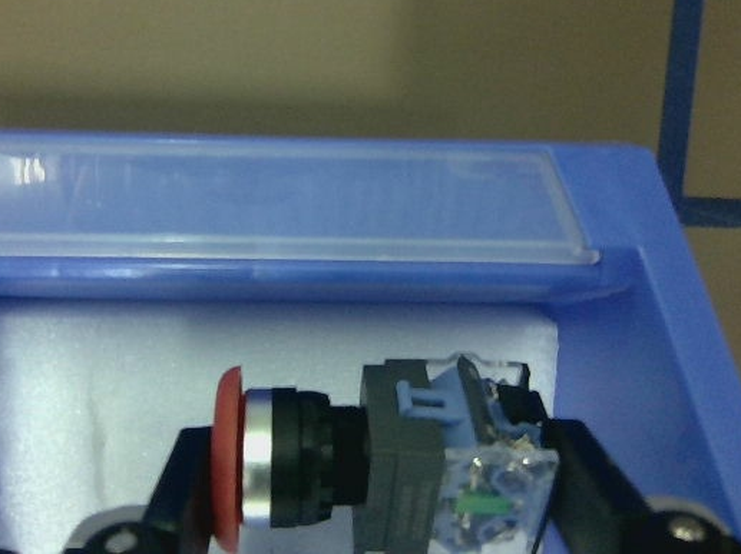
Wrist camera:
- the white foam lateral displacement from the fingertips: left by 85 mm
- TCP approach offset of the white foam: 37 mm
